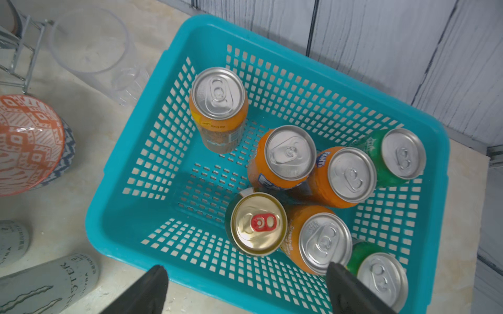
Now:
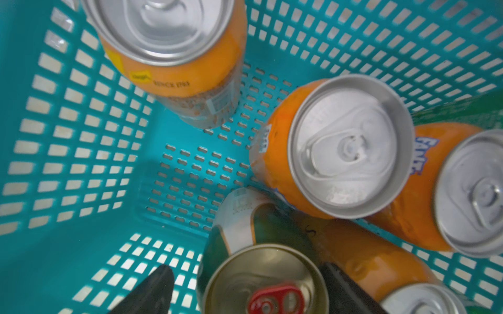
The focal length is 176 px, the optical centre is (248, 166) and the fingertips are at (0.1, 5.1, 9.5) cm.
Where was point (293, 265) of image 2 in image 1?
[270, 203]
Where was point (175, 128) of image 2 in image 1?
[201, 153]
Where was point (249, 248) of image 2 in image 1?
[251, 194]
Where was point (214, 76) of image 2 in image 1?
[234, 124]
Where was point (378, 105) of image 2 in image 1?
[301, 136]
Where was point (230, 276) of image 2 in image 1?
[242, 206]
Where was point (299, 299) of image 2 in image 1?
[272, 217]
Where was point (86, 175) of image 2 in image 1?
[156, 173]
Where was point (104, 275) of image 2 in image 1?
[154, 236]
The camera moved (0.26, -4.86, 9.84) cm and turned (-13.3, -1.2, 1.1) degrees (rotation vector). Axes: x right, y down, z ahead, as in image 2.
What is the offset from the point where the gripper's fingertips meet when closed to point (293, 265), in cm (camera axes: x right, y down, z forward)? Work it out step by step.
Same point in image 1: (270, 203)
Lens distortion: small
Corrected for the turn = (270, 203) rotated by (13.3, 1.2, -1.1) degrees = (274, 161)
Shift in y = 161 − 265 = -104 px
Pixels from centre = 161 − 166 = -5 px
Depth = (focal length × move down − pixels from centre × move ahead) ÷ shift = (176 × (-4.86) − (-5) × 9.84) ÷ (-104) = (-855.36 − (-49.2)) ÷ (-104) = -806.16 ÷ (-104) = 7.8 cm
Right of the camera ≈ 2.0 cm
Down from the camera ≈ 4.0 cm
Offset = (right, down, depth) − fingertips = (2.0, 4.0, 7.8) − (0.1, 5.1, 9.5) = (1.9, -1.1, -1.7) cm
Is that point where the fingertips would close? maybe
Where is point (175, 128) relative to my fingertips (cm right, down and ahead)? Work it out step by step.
Same point in image 1: (201, 153)
Lens distortion: small
Corrected for the turn = (201, 153) rotated by (13.3, 1.2, -1.1) degrees = (202, 112)
Shift in x = 202 − 175 = 27 px
Pixels from centre = 202 − 248 = -46 px
Depth = (focal length × move right − pixels from centre × move ahead) ÷ shift = (176 × 0.26 − (-46) × 9.84) ÷ 27 = (45.76 − (-452.64)) ÷ 27 = 498.4 ÷ 27 = 18.5 cm
Right of the camera ≈ -7.6 cm
Down from the camera ≈ -3.7 cm
Offset = (right, down, depth) − fingertips = (-7.6, -3.7, 18.5) − (0.1, 5.1, 9.5) = (-7.7, -8.8, 9.0) cm
Is that point where the fingertips would close? no
